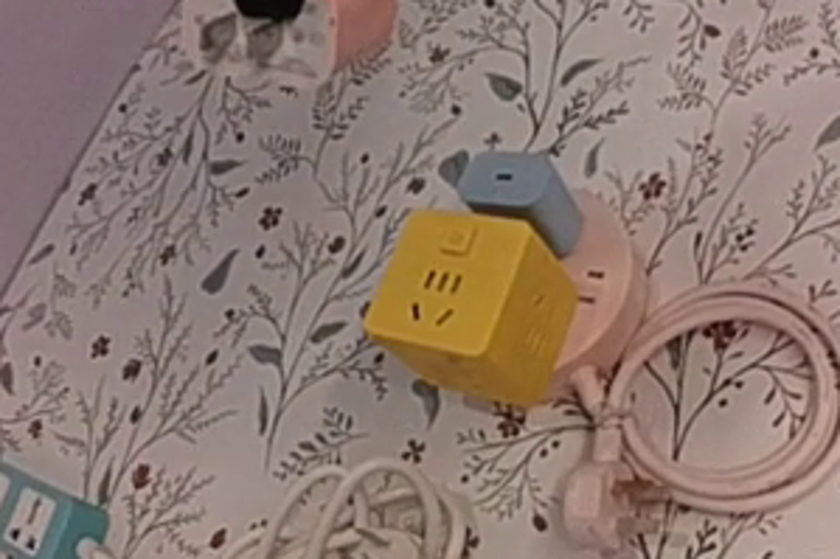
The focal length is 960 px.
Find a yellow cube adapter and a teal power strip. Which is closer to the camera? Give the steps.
Yellow cube adapter: at (476, 299), depth ≈ 36.6 cm
Teal power strip: at (1, 504), depth ≈ 49.7 cm
Depths: 36.6 < 49.7
Closer to the camera: yellow cube adapter
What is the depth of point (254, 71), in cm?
22.4
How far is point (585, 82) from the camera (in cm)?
52.1
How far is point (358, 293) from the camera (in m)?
0.509
